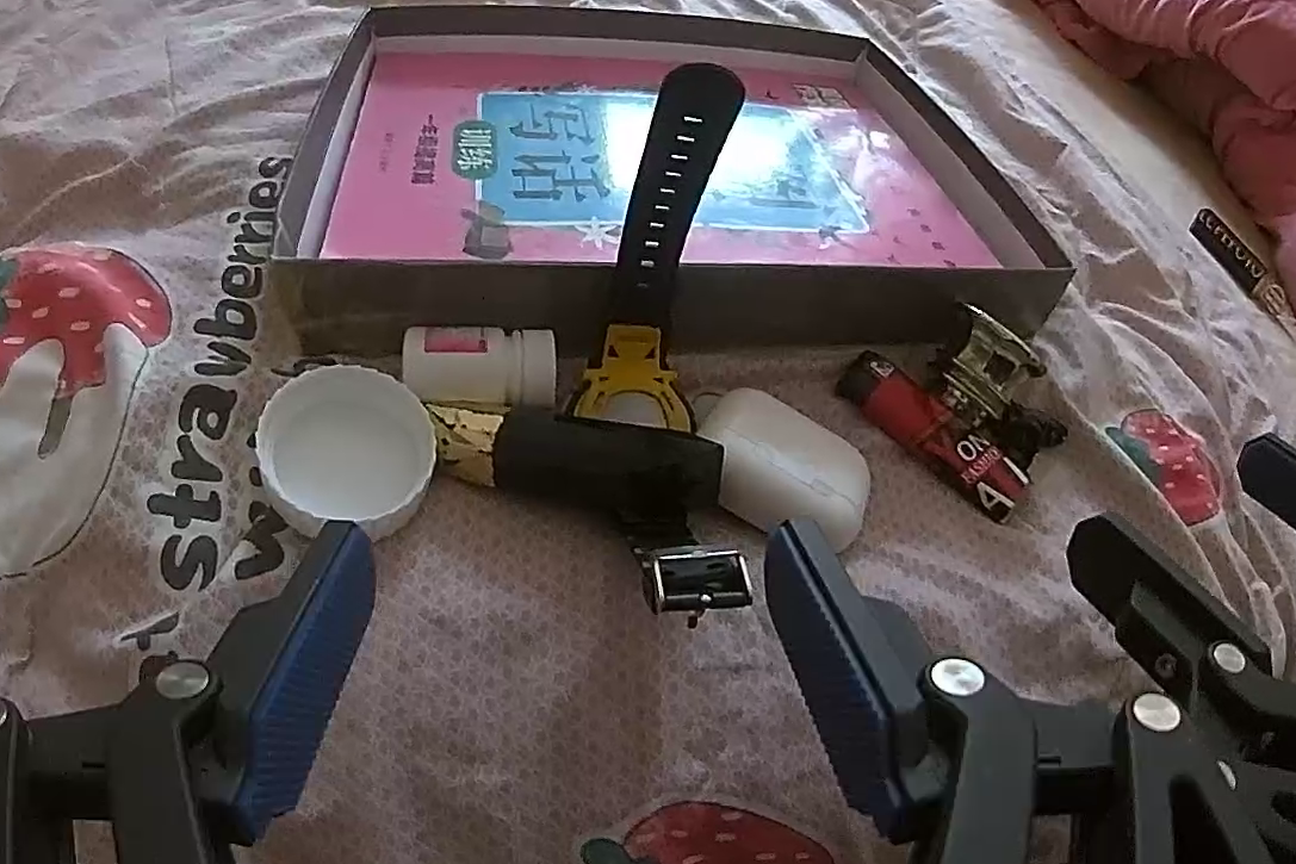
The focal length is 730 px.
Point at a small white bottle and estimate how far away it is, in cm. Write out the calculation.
Position in the image: (478, 362)
Endpoints: (402, 369), (557, 371)
Size in pixels = √((557 - 402)² + (371 - 369)²) = 155 px
Actual size ≈ 4.7 cm
Depth = focal length · actual size / size in pixels = 730 · 4.7 / 155 = 22.1 cm
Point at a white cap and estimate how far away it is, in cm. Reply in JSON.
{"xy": [347, 452], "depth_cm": 19.2}
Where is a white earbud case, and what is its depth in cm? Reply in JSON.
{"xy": [782, 482], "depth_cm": 20.5}
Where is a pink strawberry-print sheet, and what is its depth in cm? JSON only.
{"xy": [106, 130], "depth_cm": 29.4}
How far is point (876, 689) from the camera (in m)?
0.073
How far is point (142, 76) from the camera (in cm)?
33.4
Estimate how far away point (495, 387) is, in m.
0.219
